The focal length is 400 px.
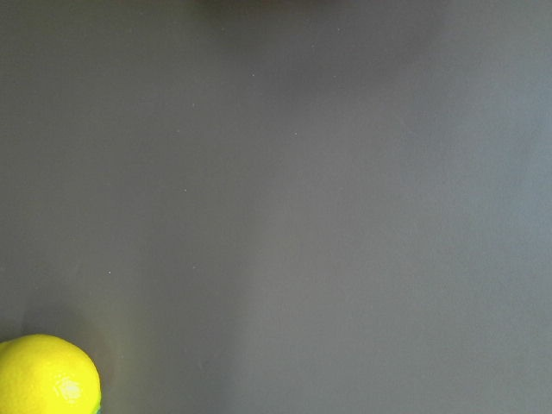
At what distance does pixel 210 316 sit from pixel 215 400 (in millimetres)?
74

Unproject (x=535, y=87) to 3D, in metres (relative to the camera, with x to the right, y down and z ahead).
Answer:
(0.205, -0.094, 0.315)

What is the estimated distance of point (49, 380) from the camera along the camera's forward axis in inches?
11.47

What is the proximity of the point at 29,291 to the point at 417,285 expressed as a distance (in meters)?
0.329

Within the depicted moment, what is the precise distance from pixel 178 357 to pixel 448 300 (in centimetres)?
23.2

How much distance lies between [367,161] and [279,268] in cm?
11.5

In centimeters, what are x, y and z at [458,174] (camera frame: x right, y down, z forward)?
(14.6, -2.5, 32.2)

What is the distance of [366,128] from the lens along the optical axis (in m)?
0.322

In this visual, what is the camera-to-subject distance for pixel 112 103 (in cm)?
32.9

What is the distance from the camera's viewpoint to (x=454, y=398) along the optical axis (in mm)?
335

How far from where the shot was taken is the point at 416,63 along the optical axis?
1.042 feet

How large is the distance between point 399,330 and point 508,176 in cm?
15.4

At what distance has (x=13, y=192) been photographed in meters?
0.337

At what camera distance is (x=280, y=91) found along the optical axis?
32.3 centimetres

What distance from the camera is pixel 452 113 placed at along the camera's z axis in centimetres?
31.9

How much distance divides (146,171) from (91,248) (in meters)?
0.081

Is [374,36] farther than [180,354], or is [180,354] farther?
[180,354]

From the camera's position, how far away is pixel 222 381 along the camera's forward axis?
1.122 feet

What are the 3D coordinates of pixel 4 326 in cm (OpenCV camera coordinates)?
(-23.7, 10.5, 34.5)

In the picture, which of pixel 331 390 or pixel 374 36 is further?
pixel 331 390
